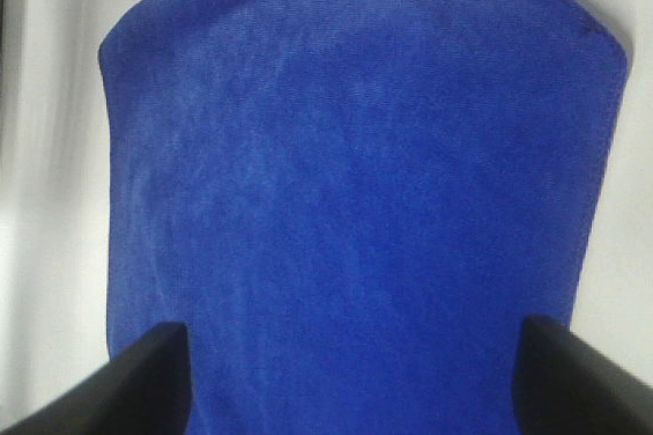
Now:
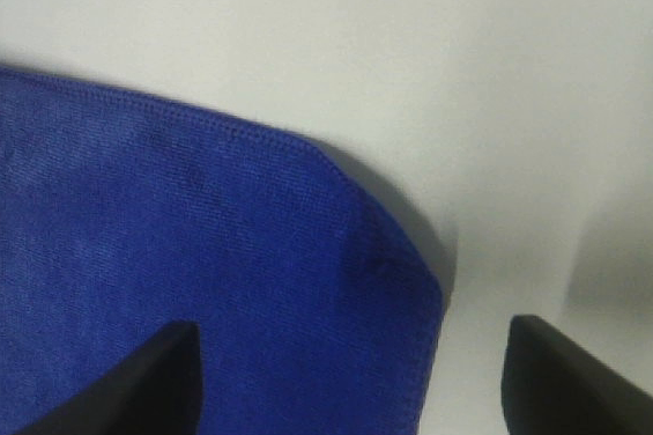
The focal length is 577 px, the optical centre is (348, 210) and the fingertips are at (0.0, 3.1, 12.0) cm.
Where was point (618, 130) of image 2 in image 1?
out of view
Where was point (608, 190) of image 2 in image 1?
out of view
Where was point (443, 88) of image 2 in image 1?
out of view
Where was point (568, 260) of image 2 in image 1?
out of view
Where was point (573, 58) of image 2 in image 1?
out of view
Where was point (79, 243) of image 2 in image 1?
[356, 85]
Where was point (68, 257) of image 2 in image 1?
[348, 96]
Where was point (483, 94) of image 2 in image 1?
out of view
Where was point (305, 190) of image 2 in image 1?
[526, 13]
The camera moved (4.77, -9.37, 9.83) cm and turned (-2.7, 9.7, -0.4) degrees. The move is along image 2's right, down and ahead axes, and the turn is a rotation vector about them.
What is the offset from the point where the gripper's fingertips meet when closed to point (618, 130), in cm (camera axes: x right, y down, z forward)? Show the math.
Same point in image 1: out of view, so can't triangulate
Depth by eye ≈ 13.4 cm
Right of the camera = (x - centre x) * depth / focal length = (618 - 348) * 13.4 / 577 = 6.3 cm
Down from the camera = (y - centre y) * depth / focal length = (130 - 210) * 13.4 / 577 = -1.9 cm
Offset = (right, down, depth) - fingertips = (6.3, -1.9, 13.4) - (0.0, 3.1, 12.0) = (6.3, -5.0, 1.4) cm
Between the fingers? no
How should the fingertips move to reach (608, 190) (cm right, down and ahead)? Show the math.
Same point in image 1: out of view, so can't triangulate
Depth by eye ≈ 13.7 cm
Right of the camera = (x - centre x) * depth / focal length = (608 - 348) * 13.7 / 577 = 6.2 cm
Down from the camera = (y - centre y) * depth / focal length = (190 - 210) * 13.7 / 577 = -0.5 cm
Offset = (right, down, depth) - fingertips = (6.2, -0.5, 13.7) - (0.0, 3.1, 12.0) = (6.2, -3.6, 1.7) cm
Between the fingers? no
